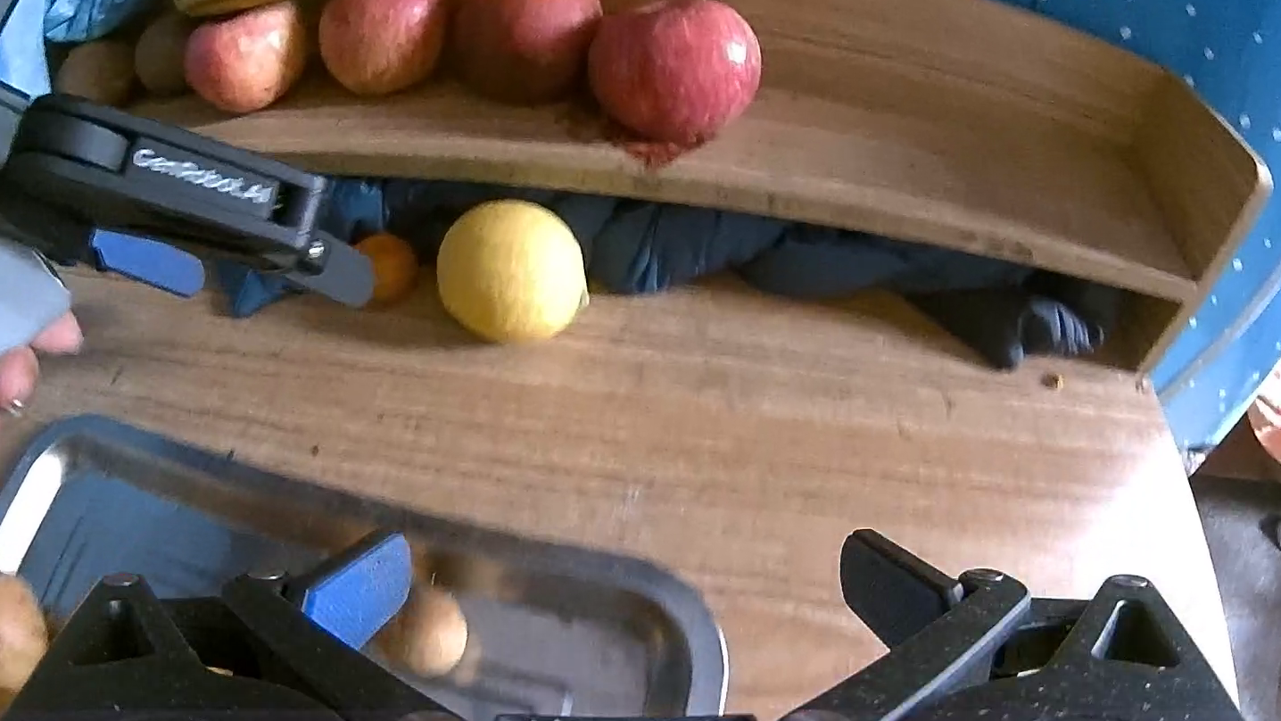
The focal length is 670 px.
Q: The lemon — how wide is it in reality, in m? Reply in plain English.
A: Just about 0.059 m.
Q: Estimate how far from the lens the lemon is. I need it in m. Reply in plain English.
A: About 0.245 m from the camera.
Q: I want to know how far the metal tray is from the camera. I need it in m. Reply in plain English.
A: 0.200 m, roughly.
